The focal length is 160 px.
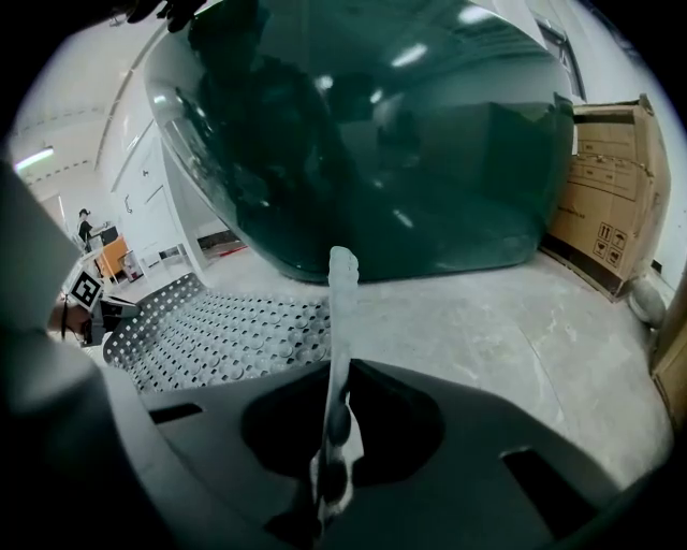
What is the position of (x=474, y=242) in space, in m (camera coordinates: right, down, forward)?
(0.261, -0.074, 0.276)

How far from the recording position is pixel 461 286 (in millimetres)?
303

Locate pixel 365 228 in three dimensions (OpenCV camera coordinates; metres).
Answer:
(0.032, -0.085, 0.266)

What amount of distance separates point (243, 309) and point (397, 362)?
322mm

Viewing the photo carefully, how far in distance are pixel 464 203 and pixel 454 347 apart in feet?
0.76

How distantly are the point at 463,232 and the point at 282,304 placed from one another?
14.94 inches

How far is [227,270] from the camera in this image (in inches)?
22.12

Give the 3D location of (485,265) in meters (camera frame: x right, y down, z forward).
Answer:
(0.336, -0.031, 0.322)

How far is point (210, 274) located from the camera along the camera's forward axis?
0.55 metres

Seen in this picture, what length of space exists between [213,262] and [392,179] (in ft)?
2.91

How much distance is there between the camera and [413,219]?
0.25 metres

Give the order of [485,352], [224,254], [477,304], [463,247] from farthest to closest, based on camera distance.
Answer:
[224,254] → [463,247] → [477,304] → [485,352]

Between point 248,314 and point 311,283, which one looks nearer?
point 248,314

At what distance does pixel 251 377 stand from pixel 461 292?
15.21 inches

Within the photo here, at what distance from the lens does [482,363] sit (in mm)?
160

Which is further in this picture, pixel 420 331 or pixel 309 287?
pixel 309 287

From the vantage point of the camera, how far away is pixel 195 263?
0.59m

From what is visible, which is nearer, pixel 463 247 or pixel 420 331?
pixel 420 331

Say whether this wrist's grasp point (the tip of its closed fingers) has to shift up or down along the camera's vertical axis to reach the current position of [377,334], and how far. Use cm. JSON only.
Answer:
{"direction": "down", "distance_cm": 3.1}

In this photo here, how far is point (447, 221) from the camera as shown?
0.25 metres

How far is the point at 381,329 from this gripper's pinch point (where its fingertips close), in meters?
0.15

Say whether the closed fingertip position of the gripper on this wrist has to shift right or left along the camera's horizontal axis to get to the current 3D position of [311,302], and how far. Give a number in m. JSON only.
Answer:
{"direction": "left", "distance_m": 0.060}

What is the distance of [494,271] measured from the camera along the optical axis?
330 mm

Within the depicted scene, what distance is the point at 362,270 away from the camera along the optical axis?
331 millimetres

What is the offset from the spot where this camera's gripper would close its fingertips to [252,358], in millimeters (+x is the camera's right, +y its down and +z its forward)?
(-132, 65, 101)

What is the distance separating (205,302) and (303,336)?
34.1cm

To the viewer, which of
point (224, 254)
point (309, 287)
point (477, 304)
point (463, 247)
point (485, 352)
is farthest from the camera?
point (224, 254)
